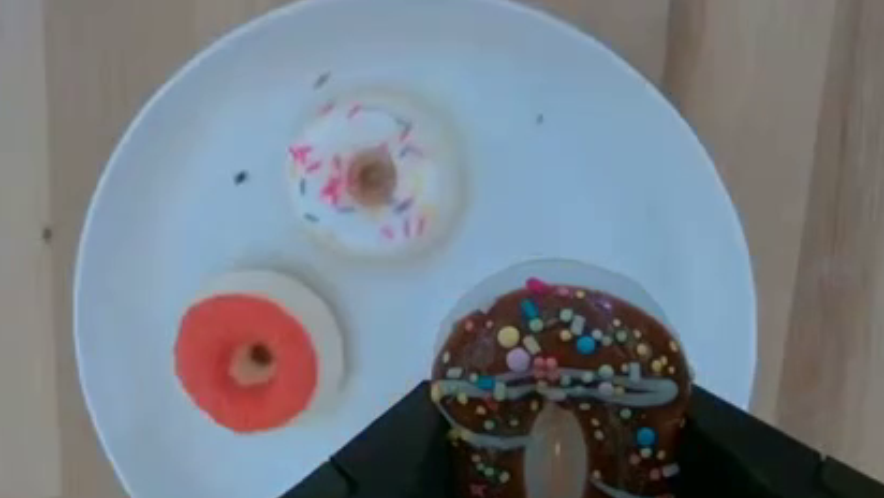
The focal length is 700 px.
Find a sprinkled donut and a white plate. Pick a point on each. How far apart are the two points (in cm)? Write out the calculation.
Sprinkled donut: pixel (372, 153), depth ≈ 19.0 cm
White plate: pixel (591, 177), depth ≈ 20.3 cm
Offset in the image plane ≈ 6.2 cm
Depth offset = 20.3 - 19.0 = 1.3 cm
Total distance = √(offset in the image plane² + depth offset²) = √(6.2² + 1.3²) = 6.3 cm
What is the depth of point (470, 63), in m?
0.20
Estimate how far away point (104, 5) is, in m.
0.20
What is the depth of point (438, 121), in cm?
20.0
